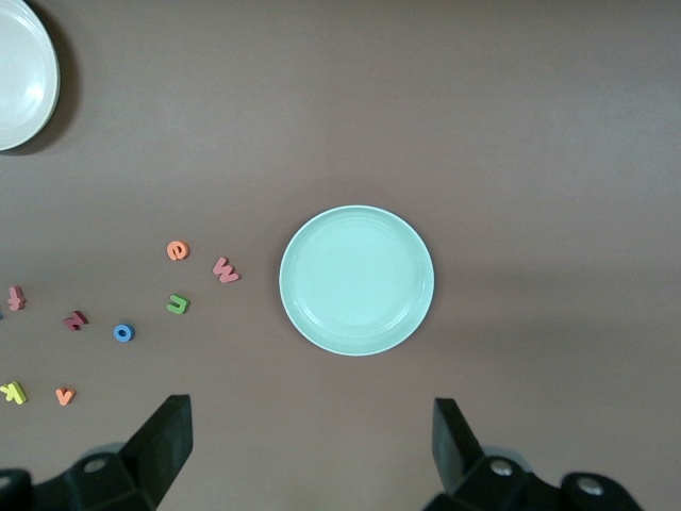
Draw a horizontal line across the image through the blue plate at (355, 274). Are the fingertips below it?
yes
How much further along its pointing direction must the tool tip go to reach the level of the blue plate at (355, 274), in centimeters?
38.4 cm
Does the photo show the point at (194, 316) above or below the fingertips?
above
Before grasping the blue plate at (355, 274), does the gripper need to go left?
no
